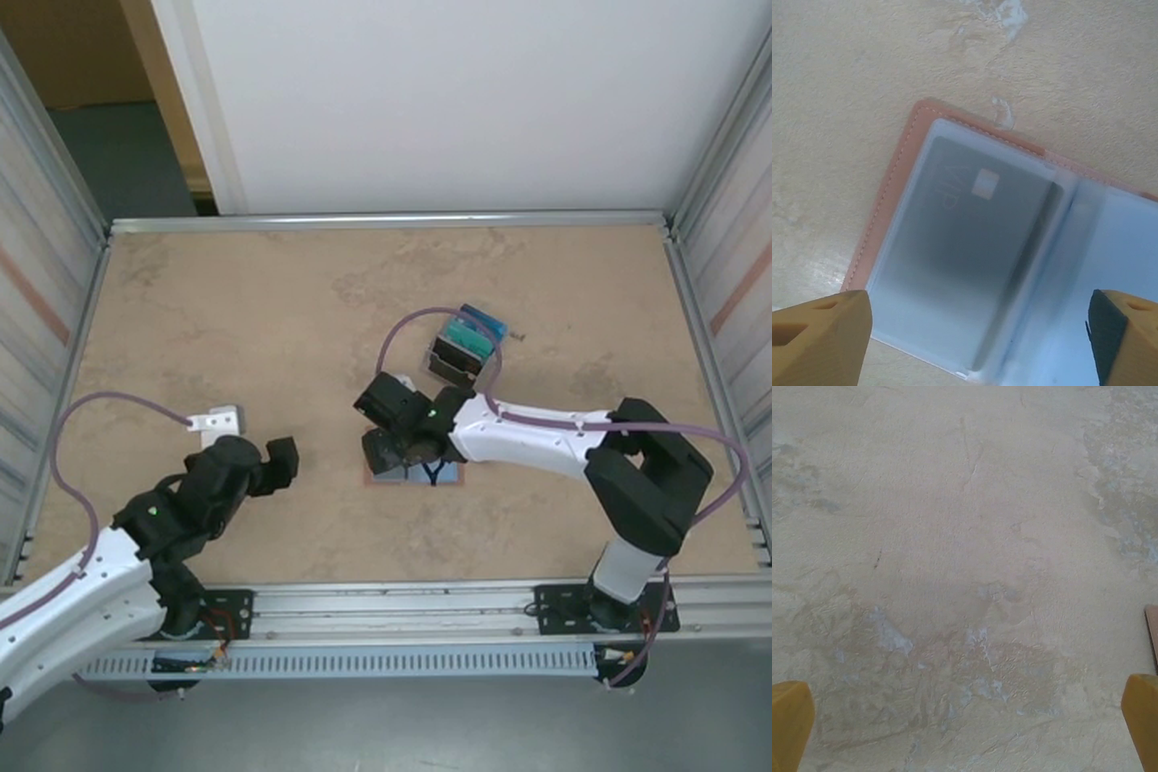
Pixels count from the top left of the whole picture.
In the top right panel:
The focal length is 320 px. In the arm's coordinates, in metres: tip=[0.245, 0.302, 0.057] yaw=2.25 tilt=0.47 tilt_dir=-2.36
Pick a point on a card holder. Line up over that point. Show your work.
Card holder: at (888, 202)
Going straight down, the gripper lands at: (986, 273)
Offset right in the picture: about -0.044 m
Offset up in the picture: about 0.029 m
Picture right, in the arm's axes = (cos(yaw), sin(yaw)) = (cos(2.25), sin(2.25)) = (-0.628, 0.778)
Picture up, in the arm's axes = (-sin(yaw), cos(yaw)) = (-0.778, -0.628)
Move = offset right * picture right + offset up * picture up = -0.044 * (-0.628, 0.778) + 0.029 * (-0.778, -0.628) = (0.005, -0.052) m
Target = tip + move = (0.245, 0.302) + (0.005, -0.052) = (0.250, 0.250) m
Distance to move = sqrt(0.005^2 + (-0.052)^2) = 0.052 m
Already lined up (within 0.02 m)? 0.052 >= 0.02, so no
